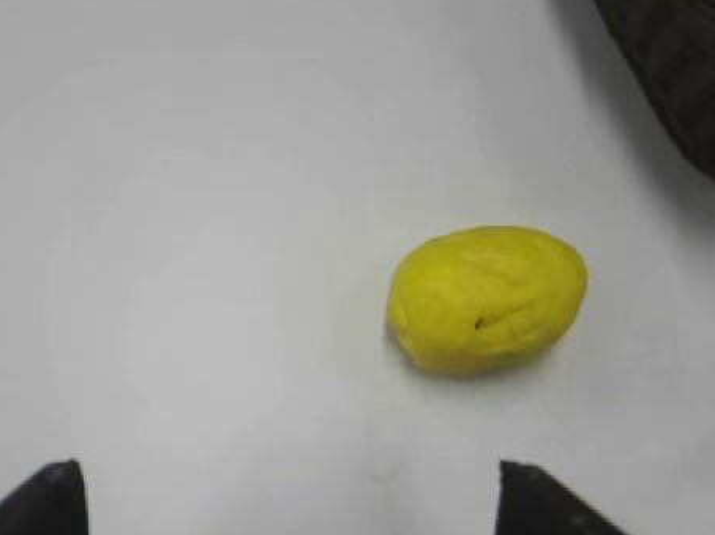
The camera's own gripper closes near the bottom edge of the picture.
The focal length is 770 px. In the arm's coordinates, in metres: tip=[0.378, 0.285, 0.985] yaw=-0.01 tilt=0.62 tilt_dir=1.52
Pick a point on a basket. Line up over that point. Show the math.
Basket: pixel (701, 70)
Going straight down, the gripper lands at: (269, 523)
Error right in the image: about 0.176 m
Error up in the image: about 0.184 m
Image right, in the arm's axes = (cos(yaw), sin(yaw)) = (cos(-0.01), sin(-0.01)) = (1.000, -0.010)
Image up, in the arm's axes = (-sin(yaw), cos(yaw)) = (0.010, 1.000)
Move = error right * image right + error up * image up = 0.176 * (1.000, -0.010) + 0.184 * (0.010, 1.000) = (0.178, 0.182) m
Target = tip + move = (0.378, 0.285) + (0.178, 0.182) = (0.556, 0.467) m
Distance to move = sqrt(0.178^2 + 0.182^2) = 0.255 m
Lined up before moving (within 0.02 m)? 0.255 >= 0.02, so no
